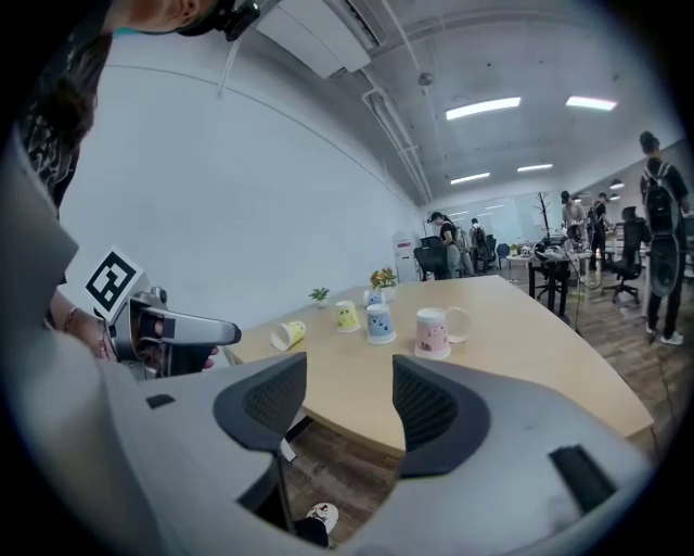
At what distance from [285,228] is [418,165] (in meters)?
3.561

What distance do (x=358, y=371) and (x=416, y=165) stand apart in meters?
4.088

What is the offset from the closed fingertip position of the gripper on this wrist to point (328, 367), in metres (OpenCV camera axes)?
(-0.033, 0.143, 0.205)

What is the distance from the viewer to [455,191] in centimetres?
441.6

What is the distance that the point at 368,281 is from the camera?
1.642 meters

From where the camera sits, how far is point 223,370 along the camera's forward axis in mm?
61

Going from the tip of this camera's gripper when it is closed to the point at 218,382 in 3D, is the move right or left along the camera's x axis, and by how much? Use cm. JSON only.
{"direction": "left", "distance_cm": 4.7}

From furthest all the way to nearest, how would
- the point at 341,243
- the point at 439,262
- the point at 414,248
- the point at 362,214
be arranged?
the point at 414,248
the point at 439,262
the point at 362,214
the point at 341,243

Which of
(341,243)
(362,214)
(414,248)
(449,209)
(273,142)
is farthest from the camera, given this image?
(449,209)

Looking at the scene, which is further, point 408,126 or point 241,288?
point 408,126

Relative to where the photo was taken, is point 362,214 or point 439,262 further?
point 439,262

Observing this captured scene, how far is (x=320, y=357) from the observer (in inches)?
14.01

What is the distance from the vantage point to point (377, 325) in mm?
374

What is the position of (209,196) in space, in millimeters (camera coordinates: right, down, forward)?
(-613, -347, 557)

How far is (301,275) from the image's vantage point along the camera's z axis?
962 mm

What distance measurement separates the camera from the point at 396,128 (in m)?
2.004

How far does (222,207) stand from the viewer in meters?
0.609

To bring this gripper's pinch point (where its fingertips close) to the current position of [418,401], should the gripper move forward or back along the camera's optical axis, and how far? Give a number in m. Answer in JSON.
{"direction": "back", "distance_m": 0.042}

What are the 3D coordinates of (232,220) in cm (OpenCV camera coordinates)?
(-53.3, -24.6, 64.7)

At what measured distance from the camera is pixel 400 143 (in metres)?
2.303

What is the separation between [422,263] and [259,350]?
231.6 centimetres

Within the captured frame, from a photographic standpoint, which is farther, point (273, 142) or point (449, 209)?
point (449, 209)

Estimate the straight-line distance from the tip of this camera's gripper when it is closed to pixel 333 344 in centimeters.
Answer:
33.7

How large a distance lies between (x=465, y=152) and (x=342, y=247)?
483.9cm

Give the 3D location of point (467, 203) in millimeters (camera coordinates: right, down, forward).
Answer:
(3829, -2225, 4229)

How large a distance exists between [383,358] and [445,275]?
7.140ft

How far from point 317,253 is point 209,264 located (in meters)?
0.658
